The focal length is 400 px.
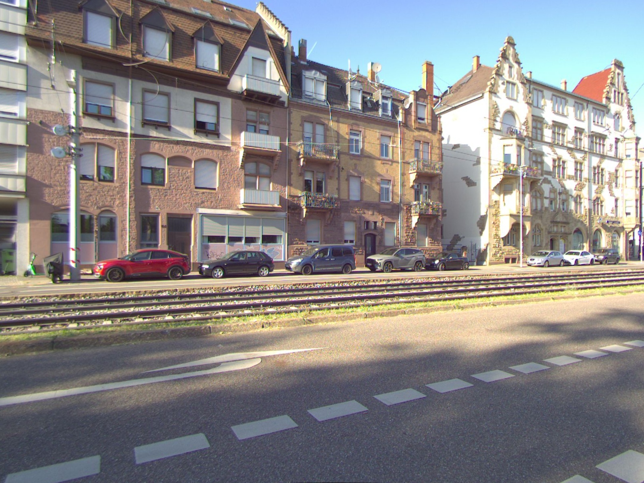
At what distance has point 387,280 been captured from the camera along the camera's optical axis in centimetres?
1779

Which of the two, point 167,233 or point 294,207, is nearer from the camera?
point 167,233

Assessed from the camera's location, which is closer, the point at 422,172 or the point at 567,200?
the point at 422,172

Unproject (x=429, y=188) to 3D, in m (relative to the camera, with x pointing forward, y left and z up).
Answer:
(34.23, -9.38, 4.44)

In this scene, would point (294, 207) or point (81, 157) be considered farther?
point (294, 207)

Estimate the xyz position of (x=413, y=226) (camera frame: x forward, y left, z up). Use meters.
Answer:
(33.34, -7.78, 1.21)

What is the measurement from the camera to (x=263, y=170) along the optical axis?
2750 centimetres

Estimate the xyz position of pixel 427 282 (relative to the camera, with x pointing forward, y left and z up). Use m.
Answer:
(17.84, -4.81, -1.79)

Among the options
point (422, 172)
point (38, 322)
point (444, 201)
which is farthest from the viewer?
point (444, 201)

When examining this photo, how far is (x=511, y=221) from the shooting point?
130ft

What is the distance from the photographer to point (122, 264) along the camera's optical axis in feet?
62.7

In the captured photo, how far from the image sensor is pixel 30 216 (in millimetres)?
21270

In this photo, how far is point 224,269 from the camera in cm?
2141

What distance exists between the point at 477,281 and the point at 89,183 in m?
21.0

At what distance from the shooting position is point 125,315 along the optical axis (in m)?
9.26

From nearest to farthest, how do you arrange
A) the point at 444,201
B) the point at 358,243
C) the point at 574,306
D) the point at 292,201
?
the point at 574,306 < the point at 292,201 < the point at 358,243 < the point at 444,201

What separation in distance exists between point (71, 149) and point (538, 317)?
65.1 ft

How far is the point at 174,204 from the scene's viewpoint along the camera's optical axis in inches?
966

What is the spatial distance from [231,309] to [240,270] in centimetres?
1161

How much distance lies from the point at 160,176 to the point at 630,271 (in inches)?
1154

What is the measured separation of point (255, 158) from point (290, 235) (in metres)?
5.63

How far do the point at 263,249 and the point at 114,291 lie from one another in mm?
14731

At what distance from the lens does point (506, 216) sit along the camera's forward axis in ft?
123
